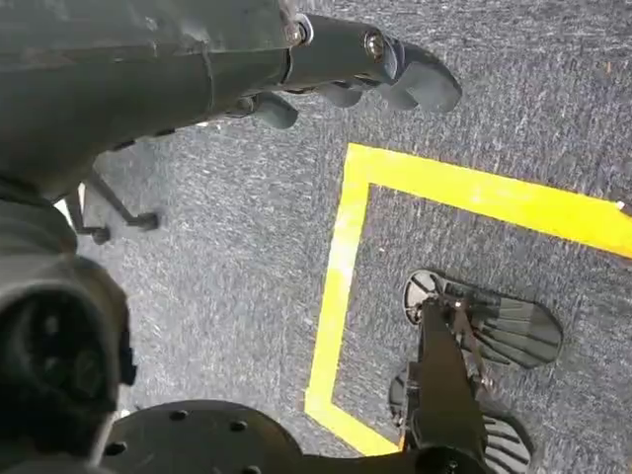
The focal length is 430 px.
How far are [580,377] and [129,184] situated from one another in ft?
4.542

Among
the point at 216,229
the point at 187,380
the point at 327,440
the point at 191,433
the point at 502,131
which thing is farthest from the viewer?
the point at 187,380

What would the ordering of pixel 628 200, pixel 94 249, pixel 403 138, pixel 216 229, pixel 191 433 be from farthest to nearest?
pixel 94 249, pixel 216 229, pixel 403 138, pixel 628 200, pixel 191 433

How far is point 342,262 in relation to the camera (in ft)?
2.813

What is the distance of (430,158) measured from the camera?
0.688 metres

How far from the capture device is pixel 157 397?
1.530 meters

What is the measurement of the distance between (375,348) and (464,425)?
0.512 m

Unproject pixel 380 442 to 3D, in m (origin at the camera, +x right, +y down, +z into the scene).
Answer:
(0.134, 0.422, 0.866)

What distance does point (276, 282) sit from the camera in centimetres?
101.7

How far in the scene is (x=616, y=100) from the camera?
498 millimetres

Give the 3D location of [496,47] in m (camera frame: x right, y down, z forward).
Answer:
(0.259, -0.272, 0.595)

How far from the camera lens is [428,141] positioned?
68.7cm

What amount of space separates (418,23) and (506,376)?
575mm

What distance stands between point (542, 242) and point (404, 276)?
245 millimetres

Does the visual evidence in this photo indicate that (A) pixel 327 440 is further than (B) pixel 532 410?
Yes

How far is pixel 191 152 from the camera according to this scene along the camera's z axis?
1.194 meters

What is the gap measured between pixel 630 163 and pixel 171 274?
1.212 m

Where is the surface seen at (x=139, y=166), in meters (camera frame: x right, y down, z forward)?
(-0.558, -0.225, 1.413)

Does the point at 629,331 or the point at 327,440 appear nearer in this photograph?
the point at 629,331

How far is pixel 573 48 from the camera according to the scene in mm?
525

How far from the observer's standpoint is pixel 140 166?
140.6cm

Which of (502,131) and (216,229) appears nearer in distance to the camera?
(502,131)

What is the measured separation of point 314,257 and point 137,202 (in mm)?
801
